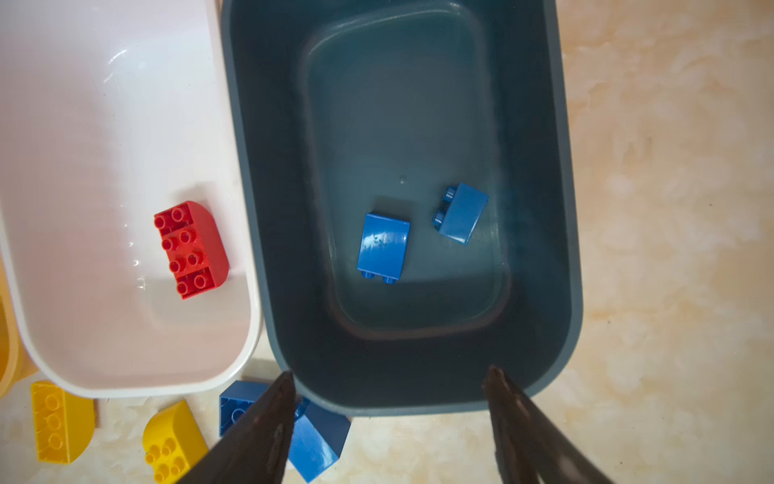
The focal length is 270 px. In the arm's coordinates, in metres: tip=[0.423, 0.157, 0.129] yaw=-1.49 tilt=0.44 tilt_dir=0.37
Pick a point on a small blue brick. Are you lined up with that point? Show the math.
Small blue brick: at (455, 220)
Where the gripper would land: (406, 296)
Offset right in the image ≈ 0.031 m
Offset up in the image ≈ 0.054 m
Image right, in the arm's axes = (cos(yaw), sin(yaw)) = (cos(-1.49), sin(-1.49)) = (0.081, -0.997)
Image up, in the arm's axes = (-sin(yaw), cos(yaw)) = (0.997, 0.081)
Move = offset right * image right + offset up * image up = 0.031 * (0.081, -0.997) + 0.054 * (0.997, 0.081) = (0.056, -0.027) m
Goal = tip + move = (0.423, 0.157) + (0.056, -0.027) = (0.479, 0.130) m
Length of the move = sqrt(0.056^2 + (-0.027)^2) = 0.062 m
Lined up (within 0.02 m)? 0.062 >= 0.02, so no
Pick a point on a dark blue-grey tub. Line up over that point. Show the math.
Dark blue-grey tub: at (393, 99)
Where the gripper would land: (406, 296)
Offset right in the image ≈ -0.009 m
Offset up in the image ≈ 0.134 m
Image right, in the arm's axes = (cos(yaw), sin(yaw)) = (cos(-1.49), sin(-1.49)) = (0.081, -0.997)
Image up, in the arm's axes = (-sin(yaw), cos(yaw)) = (0.997, 0.081)
Move = offset right * image right + offset up * image up = -0.009 * (0.081, -0.997) + 0.134 * (0.997, 0.081) = (0.133, 0.020) m
Goal = tip + move = (0.423, 0.157) + (0.133, 0.020) = (0.556, 0.177) m
Length of the move = sqrt(0.133^2 + 0.020^2) = 0.134 m
Already lined up (within 0.02 m)? 0.134 >= 0.02, so no
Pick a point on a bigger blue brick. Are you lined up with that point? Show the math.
Bigger blue brick: at (321, 427)
Where the gripper would land: (406, 296)
Offset right in the image ≈ -0.060 m
Offset up in the image ≈ -0.084 m
Image right, in the arm's axes = (cos(yaw), sin(yaw)) = (cos(-1.49), sin(-1.49)) = (0.081, -0.997)
Image up, in the arm's axes = (-sin(yaw), cos(yaw)) = (0.997, 0.081)
Move = offset right * image right + offset up * image up = -0.060 * (0.081, -0.997) + (-0.084) * (0.997, 0.081) = (-0.089, 0.053) m
Goal = tip + move = (0.423, 0.157) + (-0.089, 0.053) = (0.334, 0.210) m
Length of the move = sqrt((-0.089)^2 + 0.053^2) = 0.104 m
Lined up (within 0.02 m)? 0.104 >= 0.02, so no
